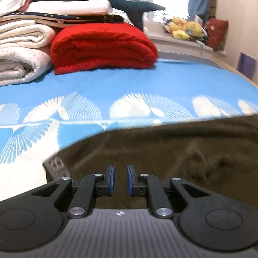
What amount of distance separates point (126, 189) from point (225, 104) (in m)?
0.609

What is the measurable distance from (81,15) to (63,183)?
86.6 centimetres

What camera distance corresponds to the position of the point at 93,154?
32.5cm

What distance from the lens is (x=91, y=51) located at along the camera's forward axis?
659 millimetres

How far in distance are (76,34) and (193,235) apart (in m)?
0.771

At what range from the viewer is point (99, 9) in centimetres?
58.8

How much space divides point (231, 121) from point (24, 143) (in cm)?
66.3

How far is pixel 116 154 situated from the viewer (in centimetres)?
33.6

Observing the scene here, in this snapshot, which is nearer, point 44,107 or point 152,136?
point 152,136

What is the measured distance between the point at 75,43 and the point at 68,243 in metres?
0.759

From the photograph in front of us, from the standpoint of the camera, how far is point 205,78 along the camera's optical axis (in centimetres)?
80.9

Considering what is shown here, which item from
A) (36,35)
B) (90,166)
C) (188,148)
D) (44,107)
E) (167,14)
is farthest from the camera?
(167,14)

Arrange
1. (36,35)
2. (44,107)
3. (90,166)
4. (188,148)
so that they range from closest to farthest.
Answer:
(90,166), (188,148), (44,107), (36,35)

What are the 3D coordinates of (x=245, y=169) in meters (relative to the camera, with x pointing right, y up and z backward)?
(0.316, -0.104, -0.293)

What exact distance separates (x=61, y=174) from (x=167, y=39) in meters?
1.361

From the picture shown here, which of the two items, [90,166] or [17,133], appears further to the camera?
[17,133]

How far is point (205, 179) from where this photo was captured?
27.0 cm

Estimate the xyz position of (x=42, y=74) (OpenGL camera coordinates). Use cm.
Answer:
(-47.6, 30.8, -67.4)

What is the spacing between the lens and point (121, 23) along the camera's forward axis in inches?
27.27

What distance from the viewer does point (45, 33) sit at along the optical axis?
57.2 cm

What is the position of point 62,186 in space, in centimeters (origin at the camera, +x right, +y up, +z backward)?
(-4.1, -3.5, -7.9)

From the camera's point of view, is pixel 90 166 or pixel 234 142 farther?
pixel 234 142

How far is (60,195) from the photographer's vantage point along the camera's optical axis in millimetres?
69
